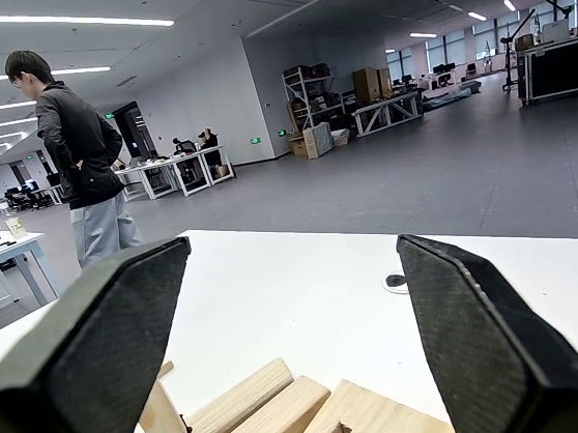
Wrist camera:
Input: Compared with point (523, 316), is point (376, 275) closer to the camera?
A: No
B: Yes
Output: A
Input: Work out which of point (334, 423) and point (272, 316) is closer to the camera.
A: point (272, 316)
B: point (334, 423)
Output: B
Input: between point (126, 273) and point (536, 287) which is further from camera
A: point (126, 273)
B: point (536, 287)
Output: B
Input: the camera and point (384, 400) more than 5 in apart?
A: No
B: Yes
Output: B
